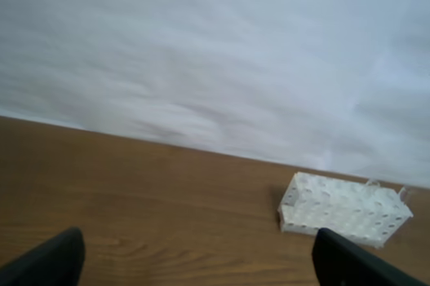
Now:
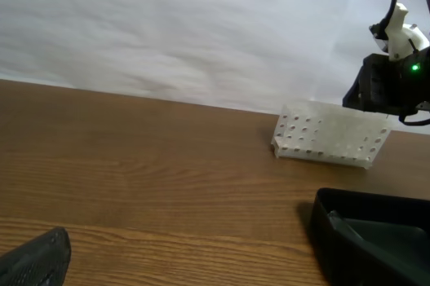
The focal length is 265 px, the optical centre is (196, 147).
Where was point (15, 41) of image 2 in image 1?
[25, 85]
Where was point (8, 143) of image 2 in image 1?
[14, 213]
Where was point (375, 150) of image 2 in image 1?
[388, 233]
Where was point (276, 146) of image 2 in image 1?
[282, 218]
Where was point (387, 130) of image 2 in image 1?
[403, 216]
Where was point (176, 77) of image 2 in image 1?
[185, 125]
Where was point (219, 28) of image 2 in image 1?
[232, 82]
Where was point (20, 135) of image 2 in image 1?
[26, 200]
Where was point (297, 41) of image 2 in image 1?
[315, 98]
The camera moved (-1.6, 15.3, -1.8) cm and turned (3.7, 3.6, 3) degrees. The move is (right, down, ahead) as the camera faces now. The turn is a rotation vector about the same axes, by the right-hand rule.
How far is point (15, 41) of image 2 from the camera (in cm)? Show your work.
Same point in image 1: (25, 85)
Lens distortion: small
With the camera's turn undone = (25, 85) rotated by (-3.7, -3.6, -3) degrees = (0, 110)
Parallax in y = 110 − 41 = 69 px
Pixels from centre = 110 − 147 = -37 px
Depth = (focal length × move down − pixels from centre × move ahead) ÷ parallax = (265 × 15.3 − (-37) × (-1.8)) ÷ 69 = (4054.5 − 66.6) ÷ 69 = 3987.9 ÷ 69 = 57.8 cm
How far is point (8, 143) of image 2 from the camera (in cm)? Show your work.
Same point in image 1: (14, 213)
Lens distortion: small
With the camera's turn undone = (14, 213) rotated by (-3.7, -3.6, -3) degrees = (-11, 246)
Parallax in y = 246 − 143 = 103 px
Pixels from centre = 246 − 147 = 99 px
Depth = (focal length × move down − pixels from centre × move ahead) ÷ parallax = (265 × 15.3 − 99 × (-1.8)) ÷ 103 = (4054.5 − (-178.2)) ÷ 103 = 4232.7 ÷ 103 = 41.1 cm
